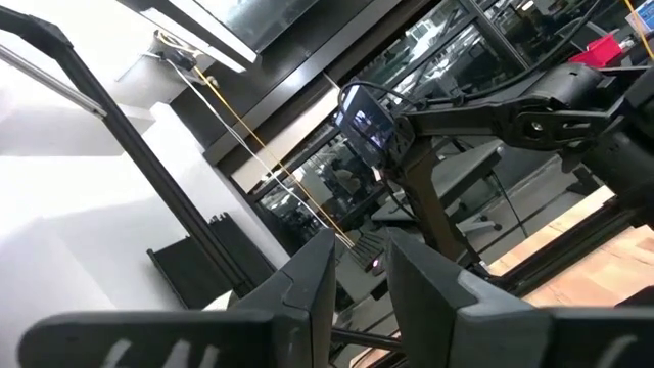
I'm trying to figure out if the surface at 464,163 or the surface at 291,222 is closer to the camera. Which? Answer: the surface at 464,163
How far is it from the surface at 464,163 over to the surface at 348,224? Answer: 8.0 ft
How far apart, point to point, are the surface at 291,222 and the surface at 123,215? Answer: 5.5 ft
